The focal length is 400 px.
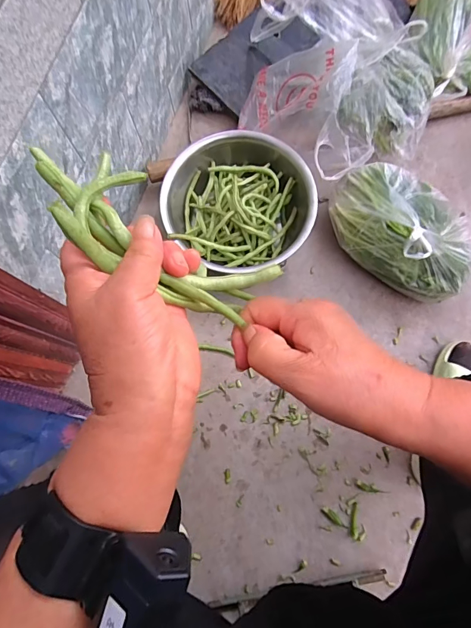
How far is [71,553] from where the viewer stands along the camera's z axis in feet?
0.63

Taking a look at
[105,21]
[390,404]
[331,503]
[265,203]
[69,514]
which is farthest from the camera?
[265,203]

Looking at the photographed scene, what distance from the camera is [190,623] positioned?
323mm

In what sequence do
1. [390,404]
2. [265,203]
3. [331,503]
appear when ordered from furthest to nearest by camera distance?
[265,203] → [331,503] → [390,404]

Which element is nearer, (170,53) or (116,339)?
(116,339)

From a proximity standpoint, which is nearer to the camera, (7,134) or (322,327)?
(322,327)

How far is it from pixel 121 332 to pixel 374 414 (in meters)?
0.14

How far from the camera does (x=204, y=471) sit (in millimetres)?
682

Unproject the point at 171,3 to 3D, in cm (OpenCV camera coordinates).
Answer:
(-10.7, -52.1, 67.0)

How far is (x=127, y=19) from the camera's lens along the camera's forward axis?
55.5 cm

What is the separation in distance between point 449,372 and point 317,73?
0.57m

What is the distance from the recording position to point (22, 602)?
191 millimetres

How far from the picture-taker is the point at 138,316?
20.5cm

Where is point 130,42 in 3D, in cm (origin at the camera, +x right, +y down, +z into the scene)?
(-15.3, -39.7, 58.3)

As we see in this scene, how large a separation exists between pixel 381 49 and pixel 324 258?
1.159ft

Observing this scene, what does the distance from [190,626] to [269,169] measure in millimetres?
655

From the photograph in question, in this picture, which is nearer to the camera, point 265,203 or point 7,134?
point 7,134

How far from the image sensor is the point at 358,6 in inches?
27.04

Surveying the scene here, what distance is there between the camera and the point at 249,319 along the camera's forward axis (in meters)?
0.26

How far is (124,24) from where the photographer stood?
0.55m

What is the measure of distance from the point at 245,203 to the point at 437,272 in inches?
13.47

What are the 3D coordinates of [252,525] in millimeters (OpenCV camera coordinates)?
(27, 351, 662)

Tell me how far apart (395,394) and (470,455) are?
0.05 meters
